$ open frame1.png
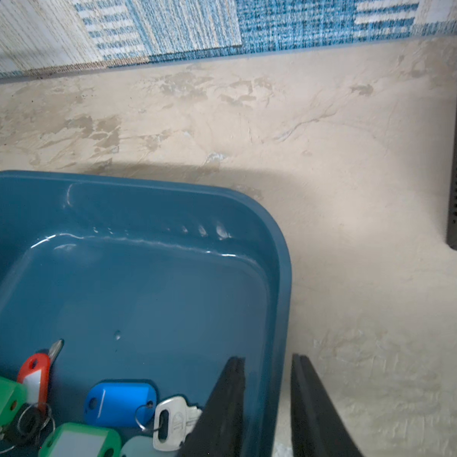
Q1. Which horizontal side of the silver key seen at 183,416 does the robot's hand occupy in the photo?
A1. right

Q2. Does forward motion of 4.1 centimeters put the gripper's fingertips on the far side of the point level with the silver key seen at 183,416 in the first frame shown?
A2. Yes.

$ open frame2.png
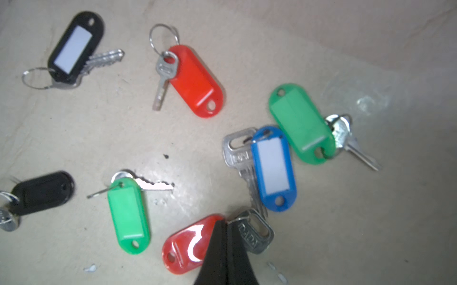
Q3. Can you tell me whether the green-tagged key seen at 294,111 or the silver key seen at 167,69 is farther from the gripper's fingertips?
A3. silver key

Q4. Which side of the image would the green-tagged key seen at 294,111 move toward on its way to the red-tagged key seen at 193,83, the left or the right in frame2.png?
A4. left

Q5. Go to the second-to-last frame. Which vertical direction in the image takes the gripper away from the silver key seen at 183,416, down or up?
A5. up

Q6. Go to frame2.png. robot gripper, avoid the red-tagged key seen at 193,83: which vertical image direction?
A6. down

